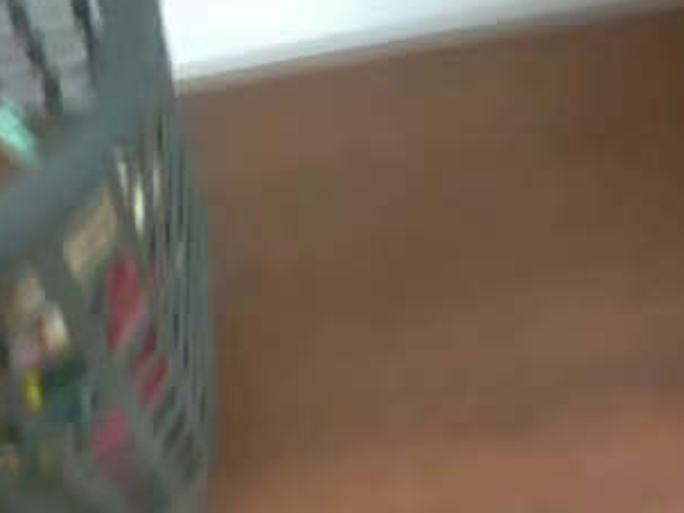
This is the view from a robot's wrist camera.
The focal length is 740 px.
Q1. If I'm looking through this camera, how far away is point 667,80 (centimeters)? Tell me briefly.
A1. The estimated depth of point 667,80 from the camera is 62.6 centimeters.

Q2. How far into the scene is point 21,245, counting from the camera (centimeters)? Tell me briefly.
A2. In this image, the depth of point 21,245 is roughly 18.0 centimeters.

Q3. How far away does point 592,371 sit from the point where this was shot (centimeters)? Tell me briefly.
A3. From where the picture was taken, point 592,371 is about 44.3 centimeters away.

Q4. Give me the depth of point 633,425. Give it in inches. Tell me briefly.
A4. From where the picture was taken, point 633,425 is about 16.4 inches away.

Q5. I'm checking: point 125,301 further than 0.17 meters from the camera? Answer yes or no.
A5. Yes.

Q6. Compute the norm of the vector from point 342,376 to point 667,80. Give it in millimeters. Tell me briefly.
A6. A string stretched from point 342,376 to point 667,80 would measure 393 millimeters.

